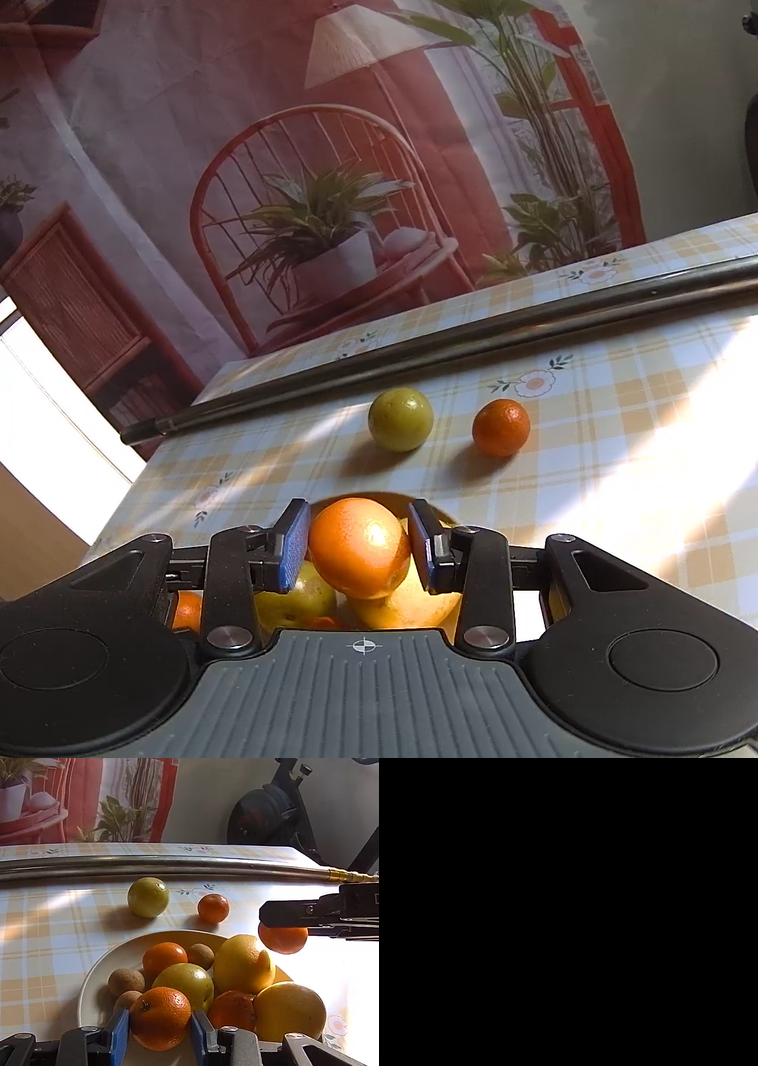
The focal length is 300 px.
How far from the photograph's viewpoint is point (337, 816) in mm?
1266

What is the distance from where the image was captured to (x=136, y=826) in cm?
101.8

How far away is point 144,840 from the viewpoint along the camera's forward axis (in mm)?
1086

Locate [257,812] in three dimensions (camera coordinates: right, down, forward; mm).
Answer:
(332, -479, 1381)

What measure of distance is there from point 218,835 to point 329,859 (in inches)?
25.58

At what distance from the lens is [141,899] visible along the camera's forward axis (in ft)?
1.07

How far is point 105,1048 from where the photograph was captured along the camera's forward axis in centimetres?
9.9

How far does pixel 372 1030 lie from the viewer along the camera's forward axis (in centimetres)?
27.3

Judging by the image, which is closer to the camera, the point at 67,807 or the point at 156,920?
the point at 156,920

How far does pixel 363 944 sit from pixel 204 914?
0.884 feet

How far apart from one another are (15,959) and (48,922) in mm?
65

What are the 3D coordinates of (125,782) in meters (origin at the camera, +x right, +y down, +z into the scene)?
(-0.192, -0.411, 0.876)

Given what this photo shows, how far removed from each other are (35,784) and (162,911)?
51.6 centimetres

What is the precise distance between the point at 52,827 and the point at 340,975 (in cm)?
72.7

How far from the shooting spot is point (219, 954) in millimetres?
255

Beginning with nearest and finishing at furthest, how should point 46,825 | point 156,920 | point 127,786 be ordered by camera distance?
1. point 156,920
2. point 46,825
3. point 127,786

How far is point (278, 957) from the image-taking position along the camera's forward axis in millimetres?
340

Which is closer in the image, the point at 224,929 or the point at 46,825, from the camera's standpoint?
the point at 224,929

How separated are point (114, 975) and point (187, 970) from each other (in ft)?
0.19

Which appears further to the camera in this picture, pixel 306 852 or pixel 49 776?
pixel 306 852

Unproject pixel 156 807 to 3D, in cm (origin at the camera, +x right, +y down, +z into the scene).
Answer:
(-11.2, -38.6, 106.4)

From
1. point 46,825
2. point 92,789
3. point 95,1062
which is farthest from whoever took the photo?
point 92,789

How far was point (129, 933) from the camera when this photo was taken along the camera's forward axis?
1.029ft
